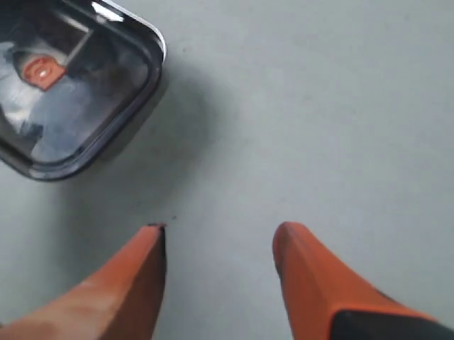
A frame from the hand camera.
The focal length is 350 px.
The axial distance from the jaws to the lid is 22.3 cm.
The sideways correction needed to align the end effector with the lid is 14.5 cm to the left.
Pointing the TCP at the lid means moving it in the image up.
